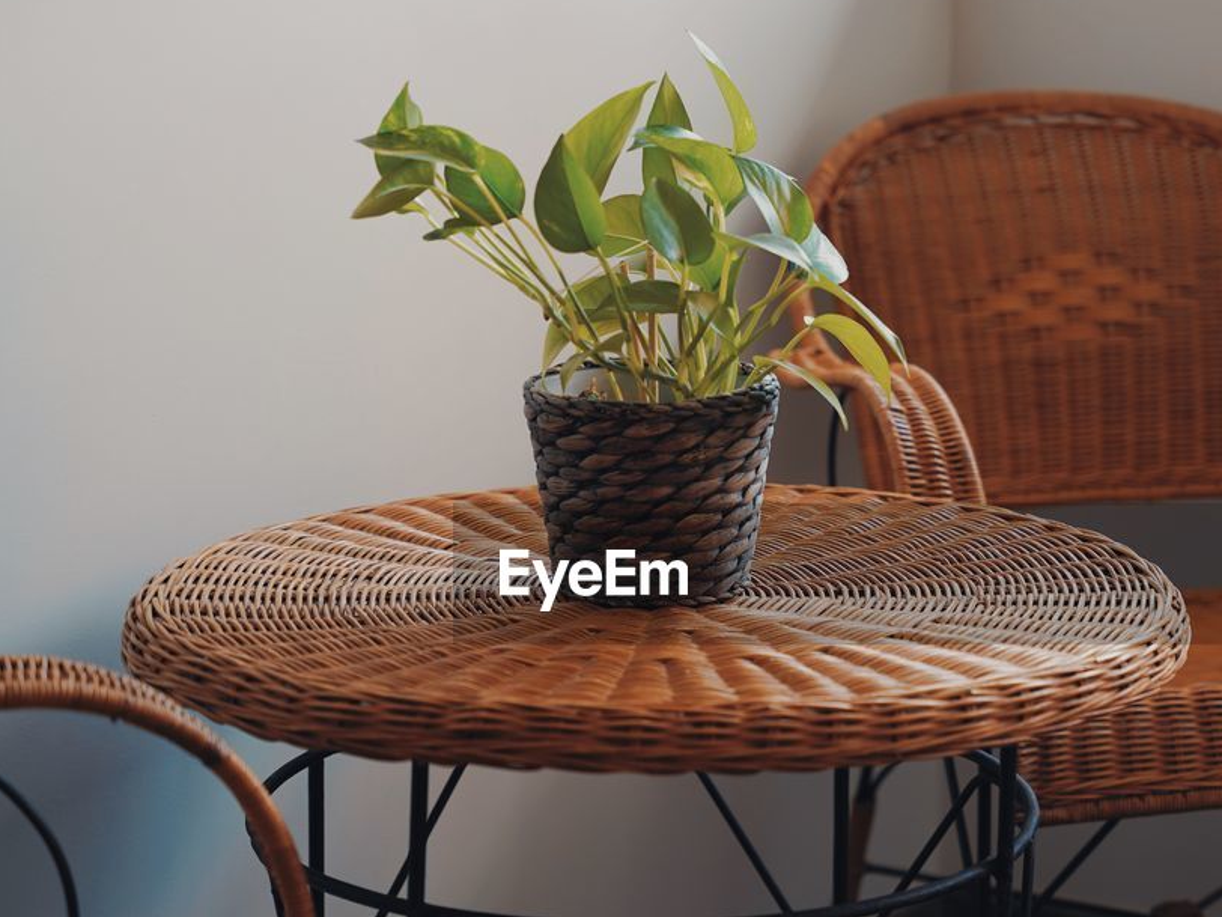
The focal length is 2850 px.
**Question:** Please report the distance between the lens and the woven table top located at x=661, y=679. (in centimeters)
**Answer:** 143.0 cm.

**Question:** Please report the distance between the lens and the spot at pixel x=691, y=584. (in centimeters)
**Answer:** 160.2 cm.

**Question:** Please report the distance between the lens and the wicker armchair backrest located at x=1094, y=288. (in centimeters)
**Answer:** 228.6 cm.

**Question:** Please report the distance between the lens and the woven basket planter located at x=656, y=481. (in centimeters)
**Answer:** 156.1 cm.

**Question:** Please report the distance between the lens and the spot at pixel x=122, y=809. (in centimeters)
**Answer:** 169.5 cm.

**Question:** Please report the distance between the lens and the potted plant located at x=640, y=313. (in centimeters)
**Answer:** 157.0 cm.

